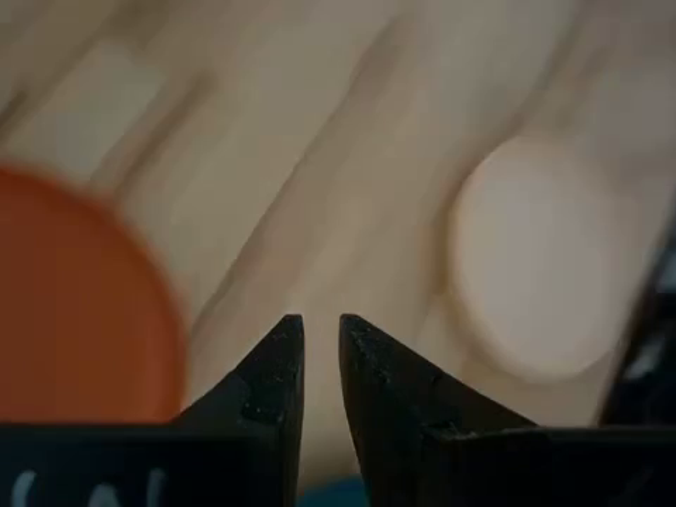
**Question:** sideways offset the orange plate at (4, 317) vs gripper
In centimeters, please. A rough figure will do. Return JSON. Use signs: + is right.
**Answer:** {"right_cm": -15}

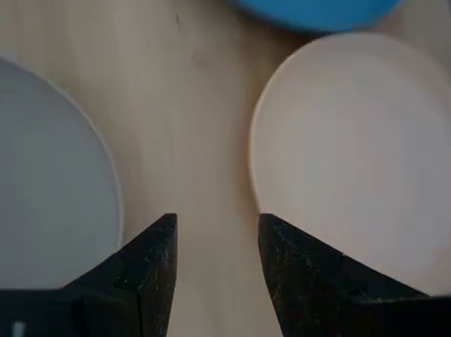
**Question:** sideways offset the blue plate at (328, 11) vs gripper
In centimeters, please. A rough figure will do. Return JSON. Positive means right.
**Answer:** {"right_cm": 9}

